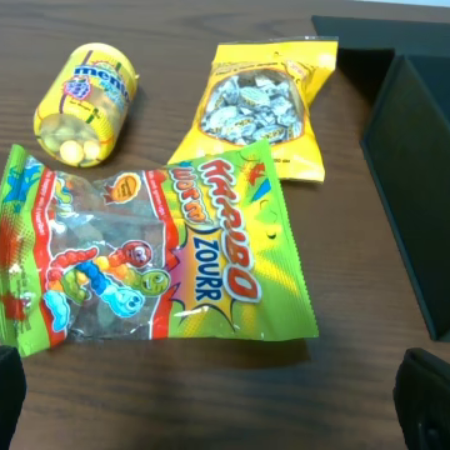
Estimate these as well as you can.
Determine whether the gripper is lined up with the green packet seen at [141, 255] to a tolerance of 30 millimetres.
no

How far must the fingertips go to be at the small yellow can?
221 millimetres

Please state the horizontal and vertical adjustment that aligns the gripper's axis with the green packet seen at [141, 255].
37 millimetres left, then 45 millimetres down

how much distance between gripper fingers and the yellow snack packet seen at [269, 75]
289 millimetres

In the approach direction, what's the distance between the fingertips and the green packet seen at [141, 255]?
129 millimetres

